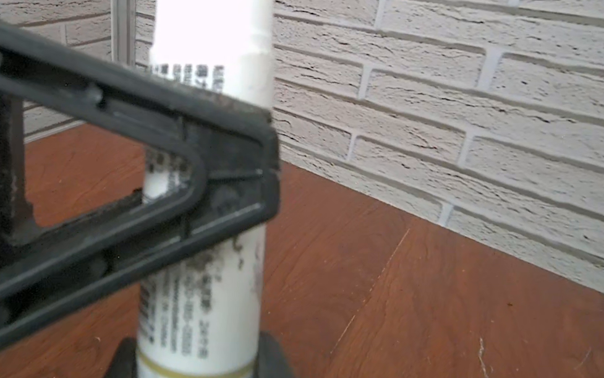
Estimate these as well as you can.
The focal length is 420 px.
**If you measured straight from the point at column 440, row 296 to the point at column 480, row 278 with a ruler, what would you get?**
roughly 6.3 centimetres

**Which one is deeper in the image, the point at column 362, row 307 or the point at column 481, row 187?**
the point at column 481, row 187

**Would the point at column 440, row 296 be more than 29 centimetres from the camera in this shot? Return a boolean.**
true

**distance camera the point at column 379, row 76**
roughly 59.3 centimetres

